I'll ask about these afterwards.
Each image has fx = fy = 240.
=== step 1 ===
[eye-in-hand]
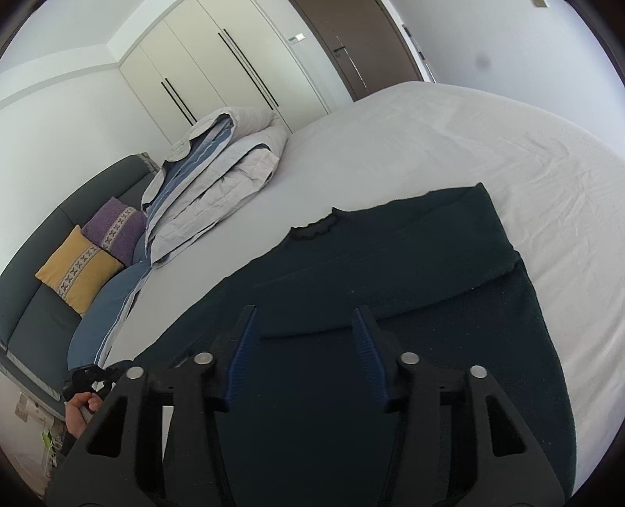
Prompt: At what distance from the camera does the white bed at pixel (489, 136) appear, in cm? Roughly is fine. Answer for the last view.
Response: 37 cm

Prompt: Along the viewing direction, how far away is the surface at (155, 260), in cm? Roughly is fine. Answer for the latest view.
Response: 87 cm

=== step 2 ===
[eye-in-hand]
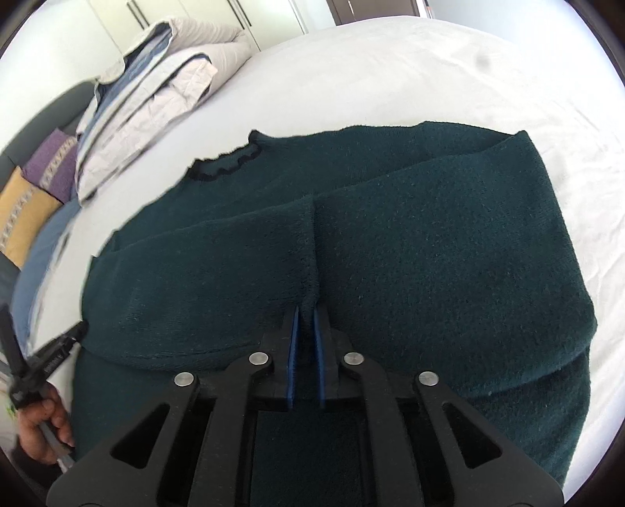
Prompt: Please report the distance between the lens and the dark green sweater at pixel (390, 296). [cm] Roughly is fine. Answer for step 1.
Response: 25 cm

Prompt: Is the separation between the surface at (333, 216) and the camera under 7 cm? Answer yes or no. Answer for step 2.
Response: No

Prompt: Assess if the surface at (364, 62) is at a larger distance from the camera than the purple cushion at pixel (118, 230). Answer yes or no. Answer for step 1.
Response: Yes

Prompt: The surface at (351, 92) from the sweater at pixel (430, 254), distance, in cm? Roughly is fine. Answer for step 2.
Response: 25 cm

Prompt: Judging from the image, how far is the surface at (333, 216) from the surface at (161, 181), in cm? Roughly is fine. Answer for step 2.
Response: 30 cm

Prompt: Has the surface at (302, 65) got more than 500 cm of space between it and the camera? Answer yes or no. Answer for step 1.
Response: No

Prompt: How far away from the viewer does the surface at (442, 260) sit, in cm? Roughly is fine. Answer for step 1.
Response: 25 cm

